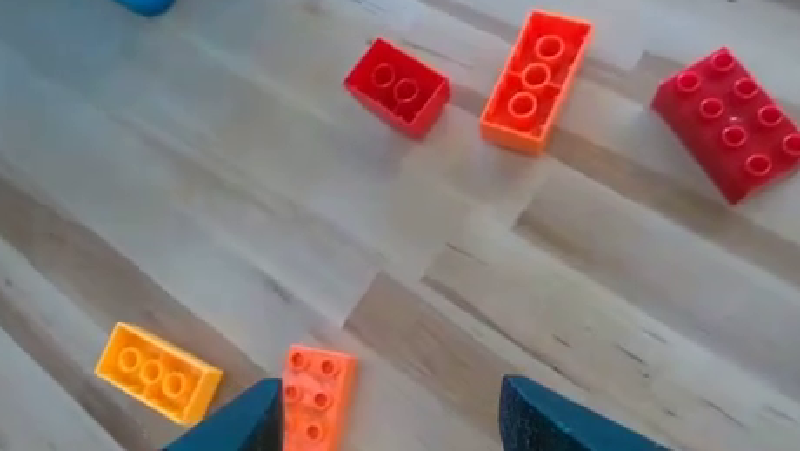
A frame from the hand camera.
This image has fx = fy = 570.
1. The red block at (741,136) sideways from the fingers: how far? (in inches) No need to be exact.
My estimate is 6 in to the right.
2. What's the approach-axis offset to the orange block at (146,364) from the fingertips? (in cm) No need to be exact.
18 cm ahead.
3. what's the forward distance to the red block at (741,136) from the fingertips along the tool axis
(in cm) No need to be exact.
16 cm ahead.
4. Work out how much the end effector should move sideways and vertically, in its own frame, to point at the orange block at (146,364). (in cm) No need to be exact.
Go 12 cm to the left and 8 cm down.
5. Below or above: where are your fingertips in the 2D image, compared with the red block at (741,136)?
The fingertips appear below the red block at (741,136) in the 2D image.
